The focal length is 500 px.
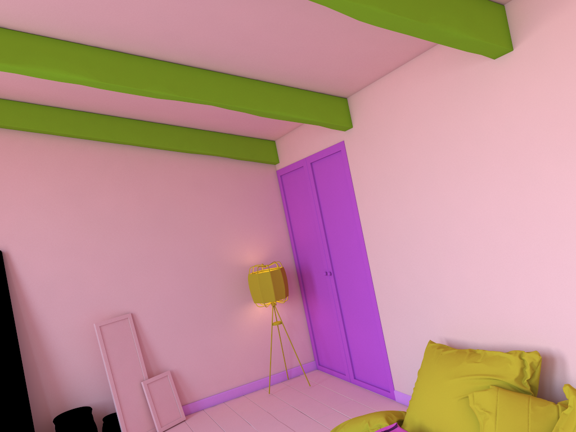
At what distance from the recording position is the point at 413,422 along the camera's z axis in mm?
3485

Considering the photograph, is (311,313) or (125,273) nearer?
(125,273)

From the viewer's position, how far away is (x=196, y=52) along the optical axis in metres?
3.79

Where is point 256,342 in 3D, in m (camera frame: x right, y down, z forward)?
(-0.38, 1.47, 6.05)

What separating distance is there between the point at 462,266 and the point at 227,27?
2.40 meters

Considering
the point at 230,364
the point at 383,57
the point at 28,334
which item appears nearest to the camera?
the point at 383,57

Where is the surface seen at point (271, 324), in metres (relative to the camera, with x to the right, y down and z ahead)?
(-0.19, 1.20, 5.80)

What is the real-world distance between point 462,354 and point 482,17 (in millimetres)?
2196

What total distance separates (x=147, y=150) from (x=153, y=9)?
2.67m

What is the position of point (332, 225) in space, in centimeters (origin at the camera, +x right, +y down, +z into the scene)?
(48, 4, 535)

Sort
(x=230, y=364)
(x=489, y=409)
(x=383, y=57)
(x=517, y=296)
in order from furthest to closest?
1. (x=230, y=364)
2. (x=383, y=57)
3. (x=517, y=296)
4. (x=489, y=409)

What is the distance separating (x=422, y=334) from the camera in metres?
4.29

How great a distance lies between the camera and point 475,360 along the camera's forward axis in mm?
3306

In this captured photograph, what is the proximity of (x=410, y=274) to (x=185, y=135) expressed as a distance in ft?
10.0

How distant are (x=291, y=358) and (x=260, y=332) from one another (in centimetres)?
54

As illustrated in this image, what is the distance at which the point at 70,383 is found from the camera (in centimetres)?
519

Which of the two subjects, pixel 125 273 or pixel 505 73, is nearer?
pixel 505 73

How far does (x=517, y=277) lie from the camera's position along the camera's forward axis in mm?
3272

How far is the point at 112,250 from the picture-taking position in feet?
17.9

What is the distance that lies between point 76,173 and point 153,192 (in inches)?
32.7

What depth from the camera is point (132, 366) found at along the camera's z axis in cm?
532

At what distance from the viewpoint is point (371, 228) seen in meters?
4.68

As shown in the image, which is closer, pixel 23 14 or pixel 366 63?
pixel 23 14
